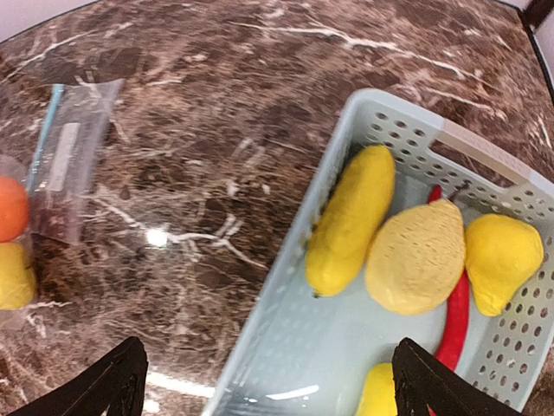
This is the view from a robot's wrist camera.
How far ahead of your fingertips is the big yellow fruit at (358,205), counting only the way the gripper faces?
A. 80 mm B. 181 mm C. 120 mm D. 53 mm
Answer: C.
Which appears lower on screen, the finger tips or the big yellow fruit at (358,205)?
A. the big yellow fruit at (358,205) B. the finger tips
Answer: B.
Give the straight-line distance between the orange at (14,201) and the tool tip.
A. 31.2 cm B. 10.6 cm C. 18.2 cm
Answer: A.
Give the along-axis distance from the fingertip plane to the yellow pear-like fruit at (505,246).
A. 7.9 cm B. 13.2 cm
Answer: A.
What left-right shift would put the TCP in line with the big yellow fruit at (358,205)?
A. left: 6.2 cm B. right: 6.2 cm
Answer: B.
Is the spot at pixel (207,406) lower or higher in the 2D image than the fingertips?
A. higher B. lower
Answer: B.
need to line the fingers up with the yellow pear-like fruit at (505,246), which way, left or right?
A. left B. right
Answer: B.
